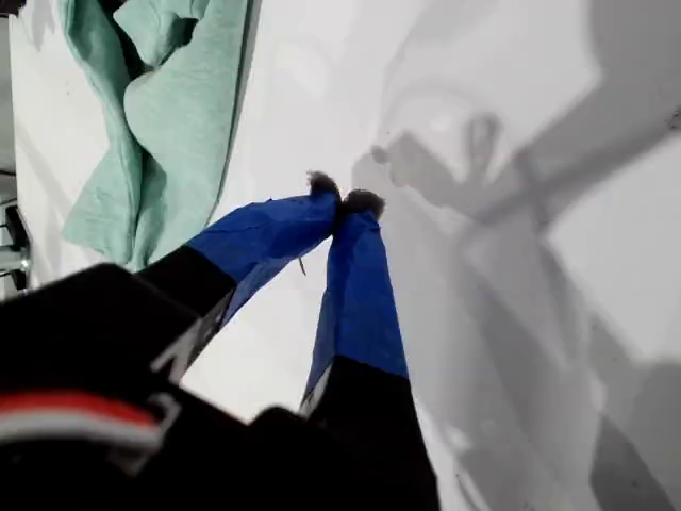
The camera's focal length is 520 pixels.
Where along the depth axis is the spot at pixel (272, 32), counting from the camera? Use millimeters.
221 mm.
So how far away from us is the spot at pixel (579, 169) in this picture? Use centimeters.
14.4 cm.
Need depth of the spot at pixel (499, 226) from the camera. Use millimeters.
163 mm.
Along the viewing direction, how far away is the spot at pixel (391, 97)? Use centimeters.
18.3 cm.
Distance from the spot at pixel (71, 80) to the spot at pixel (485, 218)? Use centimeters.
32.7 cm.
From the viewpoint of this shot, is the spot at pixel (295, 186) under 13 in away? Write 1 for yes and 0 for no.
1
